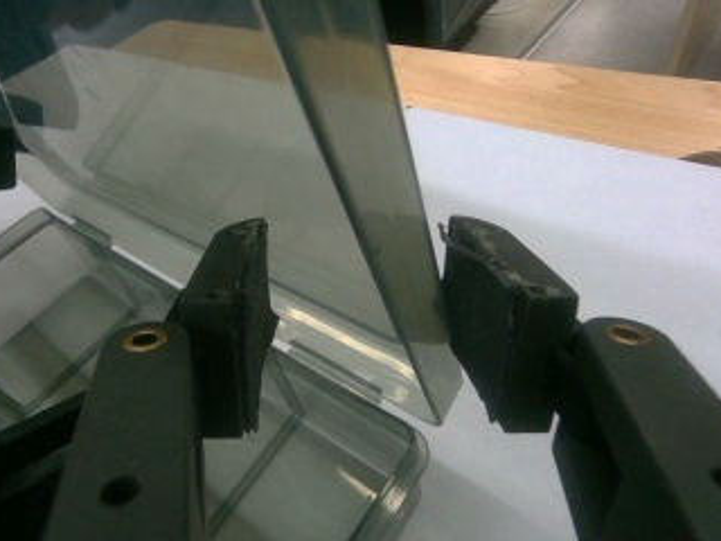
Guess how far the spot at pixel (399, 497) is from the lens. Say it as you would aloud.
Four inches.
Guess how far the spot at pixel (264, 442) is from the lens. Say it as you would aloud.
Six inches.
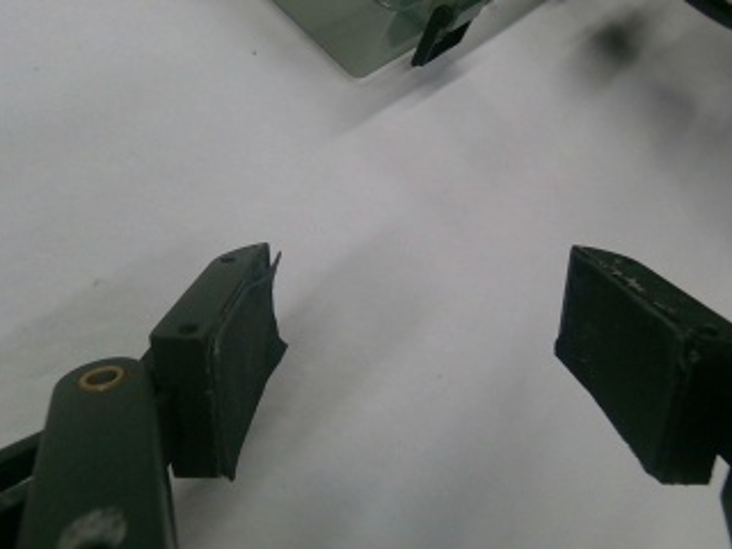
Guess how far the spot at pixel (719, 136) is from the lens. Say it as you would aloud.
Nine inches.
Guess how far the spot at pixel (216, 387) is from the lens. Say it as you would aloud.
Three inches.
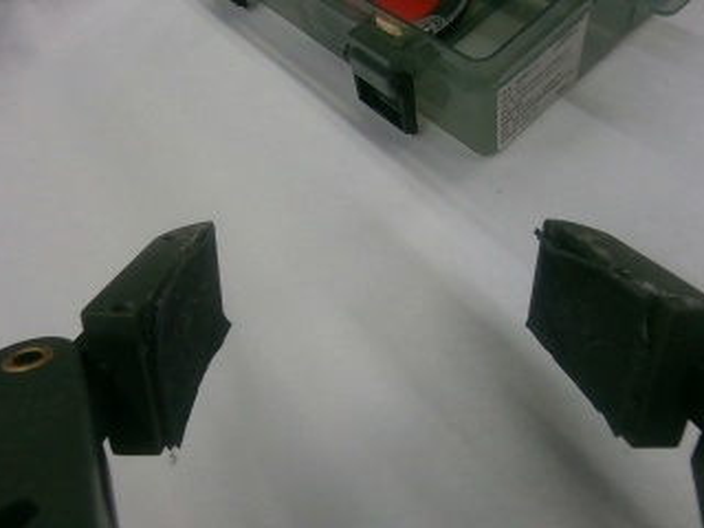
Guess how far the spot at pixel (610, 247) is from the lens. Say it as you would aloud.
Three inches.
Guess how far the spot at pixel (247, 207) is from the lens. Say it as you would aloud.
Seven inches.
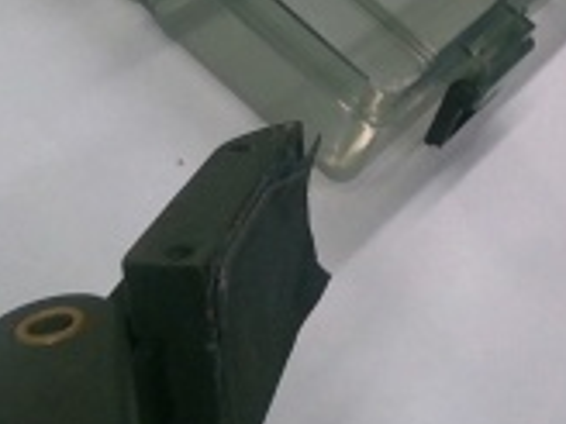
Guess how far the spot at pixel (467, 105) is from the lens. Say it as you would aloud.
Six inches.
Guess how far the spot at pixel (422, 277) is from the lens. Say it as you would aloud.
Seven inches.
